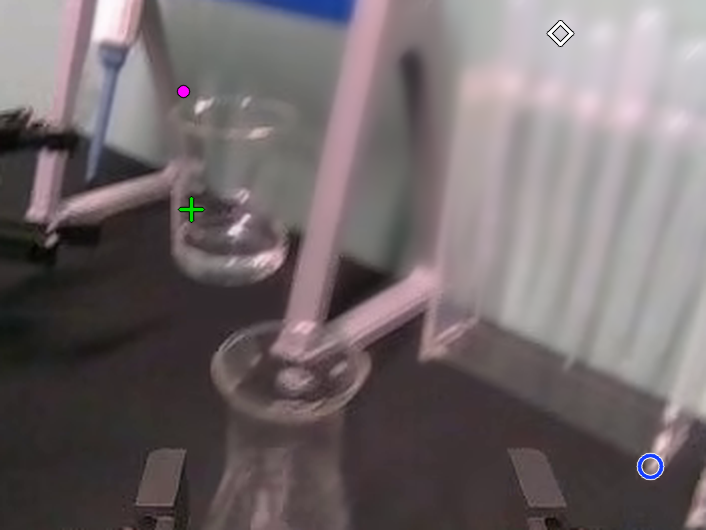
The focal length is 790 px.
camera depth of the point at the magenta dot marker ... 724 mm
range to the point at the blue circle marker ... 432 mm
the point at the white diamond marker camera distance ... 411 mm
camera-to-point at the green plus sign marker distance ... 556 mm
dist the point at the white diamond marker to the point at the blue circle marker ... 234 mm
